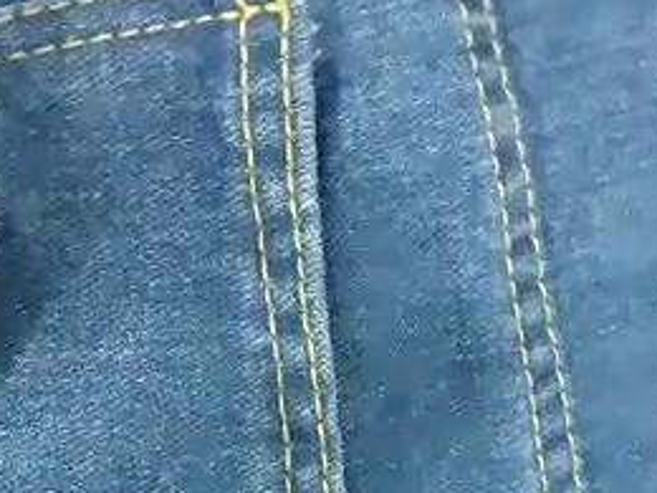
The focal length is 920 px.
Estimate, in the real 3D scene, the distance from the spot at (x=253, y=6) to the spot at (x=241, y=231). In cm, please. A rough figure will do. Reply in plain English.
Straight-line distance, the spot at (x=253, y=6) to the spot at (x=241, y=231): 3 centimetres.
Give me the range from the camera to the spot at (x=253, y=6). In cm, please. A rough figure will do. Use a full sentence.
The distance between the lens and the spot at (x=253, y=6) is 12 centimetres.
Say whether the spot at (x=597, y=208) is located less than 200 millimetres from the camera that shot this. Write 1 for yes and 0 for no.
1
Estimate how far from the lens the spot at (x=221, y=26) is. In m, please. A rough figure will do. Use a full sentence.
The z-distance from the camera to the spot at (x=221, y=26) is 0.12 metres.
